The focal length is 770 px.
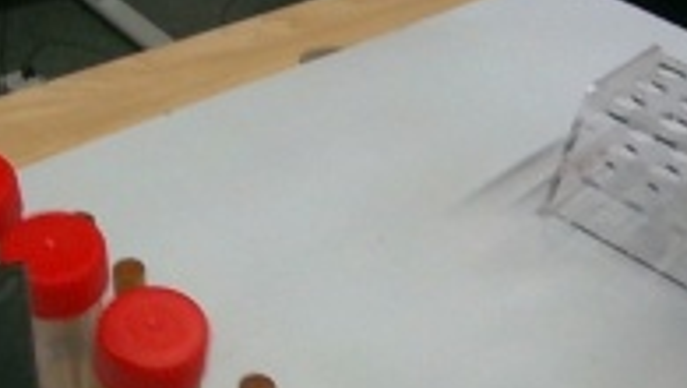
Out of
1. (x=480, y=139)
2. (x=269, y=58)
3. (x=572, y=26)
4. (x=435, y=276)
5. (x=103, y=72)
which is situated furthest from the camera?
(x=572, y=26)

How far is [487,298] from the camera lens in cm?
34.9

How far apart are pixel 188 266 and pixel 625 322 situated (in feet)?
0.655

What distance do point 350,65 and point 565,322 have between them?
0.235m

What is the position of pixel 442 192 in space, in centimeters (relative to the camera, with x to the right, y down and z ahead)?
(5.2, 0.0, 40.9)

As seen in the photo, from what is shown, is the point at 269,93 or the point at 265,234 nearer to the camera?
the point at 265,234

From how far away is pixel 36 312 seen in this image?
0.482 feet

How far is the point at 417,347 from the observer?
0.318 metres

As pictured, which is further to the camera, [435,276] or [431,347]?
[435,276]

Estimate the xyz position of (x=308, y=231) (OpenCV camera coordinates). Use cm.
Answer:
(-1.7, 1.8, 37.0)

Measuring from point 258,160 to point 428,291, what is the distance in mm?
121

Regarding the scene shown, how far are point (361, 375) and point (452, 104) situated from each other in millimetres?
230

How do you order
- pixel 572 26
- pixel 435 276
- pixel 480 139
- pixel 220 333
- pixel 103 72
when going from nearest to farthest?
1. pixel 220 333
2. pixel 435 276
3. pixel 480 139
4. pixel 103 72
5. pixel 572 26

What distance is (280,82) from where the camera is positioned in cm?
47.7

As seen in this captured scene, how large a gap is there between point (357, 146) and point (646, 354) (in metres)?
0.187

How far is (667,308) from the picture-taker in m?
0.359

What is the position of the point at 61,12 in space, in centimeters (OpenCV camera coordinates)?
(-66.7, -42.5, 183.6)

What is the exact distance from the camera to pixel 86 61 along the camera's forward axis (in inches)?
65.50

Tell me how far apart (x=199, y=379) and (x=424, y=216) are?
26.0cm

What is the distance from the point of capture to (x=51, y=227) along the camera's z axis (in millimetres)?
152

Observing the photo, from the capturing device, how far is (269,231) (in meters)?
0.366

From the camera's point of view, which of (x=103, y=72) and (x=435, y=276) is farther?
(x=103, y=72)

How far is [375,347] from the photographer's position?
31.5cm
